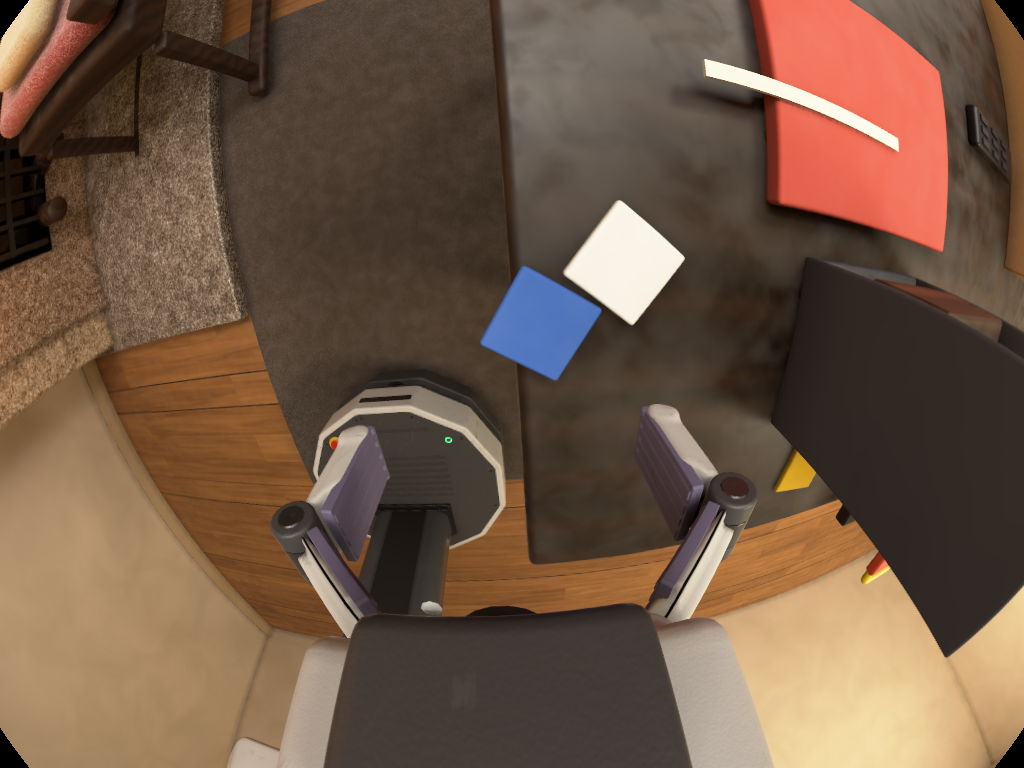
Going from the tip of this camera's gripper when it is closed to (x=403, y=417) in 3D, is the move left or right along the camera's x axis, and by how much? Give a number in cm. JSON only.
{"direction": "left", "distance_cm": 26.0}

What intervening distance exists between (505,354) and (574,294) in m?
0.050

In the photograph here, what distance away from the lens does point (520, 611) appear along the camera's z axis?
35 millimetres

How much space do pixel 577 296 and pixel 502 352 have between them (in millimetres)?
51

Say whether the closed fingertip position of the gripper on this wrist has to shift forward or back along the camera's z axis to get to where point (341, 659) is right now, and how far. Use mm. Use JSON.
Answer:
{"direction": "back", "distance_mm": 92}

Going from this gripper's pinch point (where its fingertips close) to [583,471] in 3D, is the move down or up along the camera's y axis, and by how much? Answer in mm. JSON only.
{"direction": "down", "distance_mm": 40}

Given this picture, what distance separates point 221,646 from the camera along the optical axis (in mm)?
1493

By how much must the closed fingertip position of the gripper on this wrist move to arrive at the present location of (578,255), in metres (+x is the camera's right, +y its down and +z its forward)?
(0.035, -0.087, 0.045)

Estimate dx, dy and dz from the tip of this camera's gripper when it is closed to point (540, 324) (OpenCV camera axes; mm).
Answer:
(16, -54, 63)

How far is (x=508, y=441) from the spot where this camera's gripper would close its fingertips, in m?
1.089

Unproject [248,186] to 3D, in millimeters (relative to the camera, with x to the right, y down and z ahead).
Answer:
(-767, -575, 784)

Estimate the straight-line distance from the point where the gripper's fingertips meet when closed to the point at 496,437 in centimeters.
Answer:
90.8

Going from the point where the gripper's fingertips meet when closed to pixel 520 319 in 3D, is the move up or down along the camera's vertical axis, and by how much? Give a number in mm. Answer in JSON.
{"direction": "up", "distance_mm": 56}

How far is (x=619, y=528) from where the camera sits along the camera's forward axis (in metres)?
0.286

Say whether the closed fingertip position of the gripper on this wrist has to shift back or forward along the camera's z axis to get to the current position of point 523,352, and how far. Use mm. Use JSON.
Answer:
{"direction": "forward", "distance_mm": 70}

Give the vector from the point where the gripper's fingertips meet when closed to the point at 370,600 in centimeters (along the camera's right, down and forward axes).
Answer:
(-3.0, 2.5, -6.7)

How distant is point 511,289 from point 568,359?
0.051m

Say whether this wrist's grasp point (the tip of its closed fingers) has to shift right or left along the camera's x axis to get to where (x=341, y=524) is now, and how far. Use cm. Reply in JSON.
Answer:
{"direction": "left", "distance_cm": 4.9}

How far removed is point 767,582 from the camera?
1.904 meters

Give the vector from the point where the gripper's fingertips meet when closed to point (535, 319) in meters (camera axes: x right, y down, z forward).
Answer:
(0.014, -0.056, 0.061)
